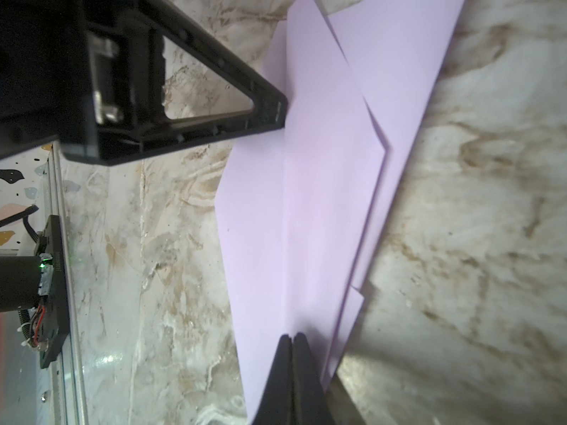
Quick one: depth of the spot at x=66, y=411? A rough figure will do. 247 mm
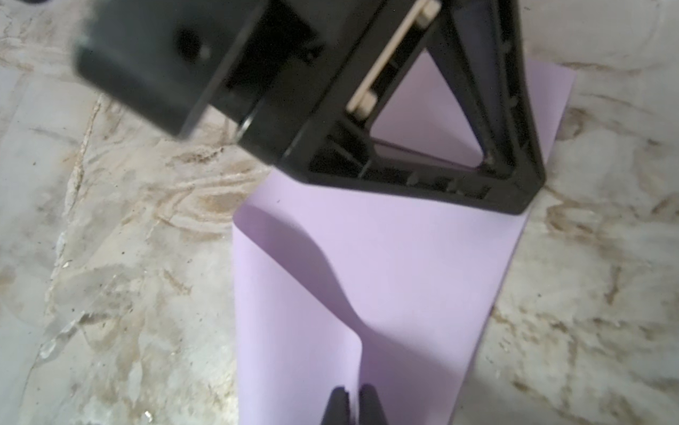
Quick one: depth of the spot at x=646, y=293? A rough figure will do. 96 mm
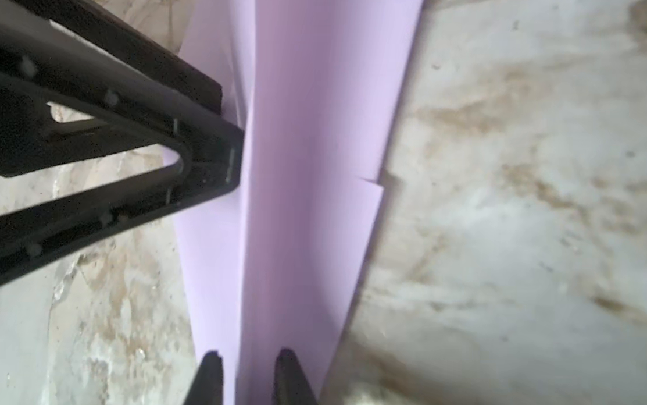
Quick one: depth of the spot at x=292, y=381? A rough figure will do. 86 mm
